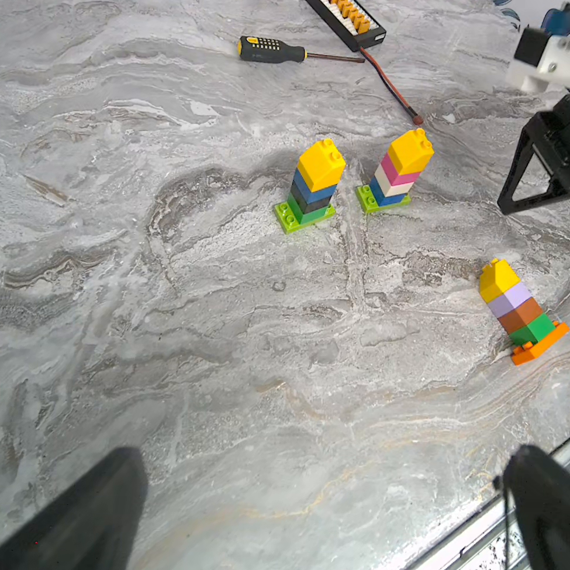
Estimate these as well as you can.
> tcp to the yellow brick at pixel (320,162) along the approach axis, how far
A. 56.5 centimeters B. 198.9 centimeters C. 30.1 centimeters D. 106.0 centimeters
C
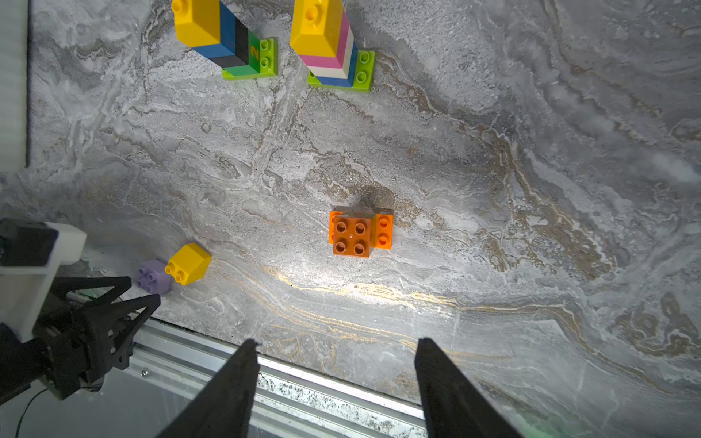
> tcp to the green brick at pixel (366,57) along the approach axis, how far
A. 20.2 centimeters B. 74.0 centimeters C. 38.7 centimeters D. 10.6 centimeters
A
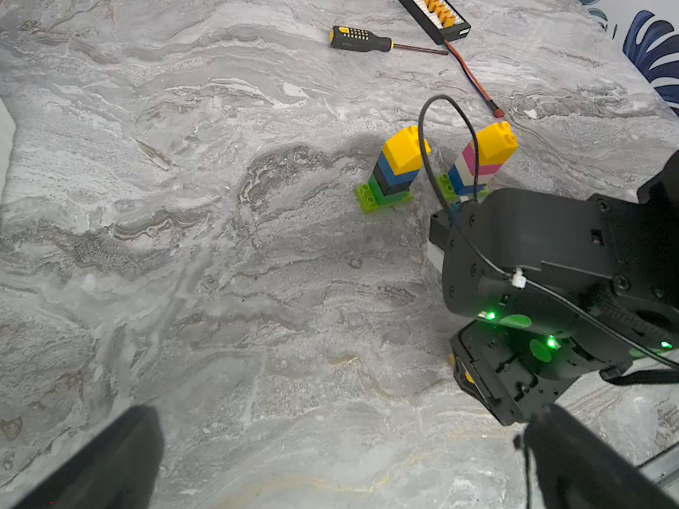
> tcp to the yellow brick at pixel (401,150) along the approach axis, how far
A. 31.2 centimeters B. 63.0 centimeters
A
